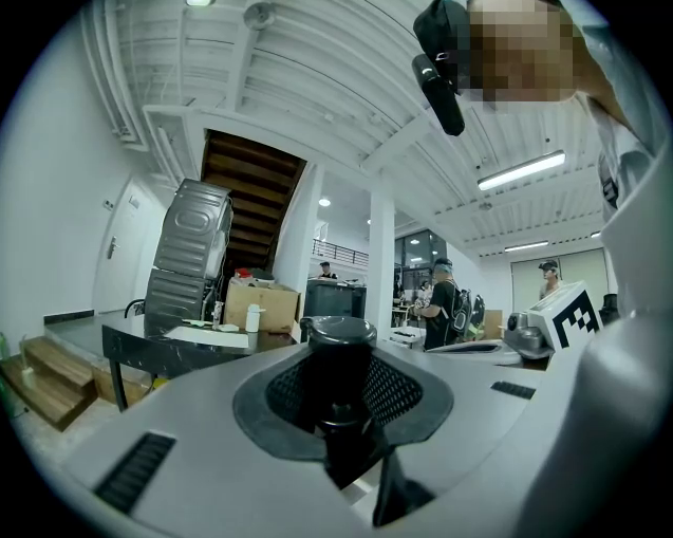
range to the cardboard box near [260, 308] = 1.097 meters.
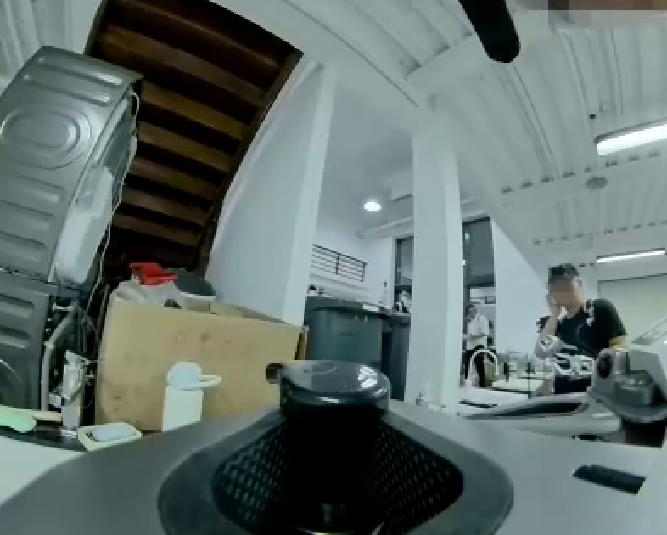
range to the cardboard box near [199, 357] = 0.568 meters.
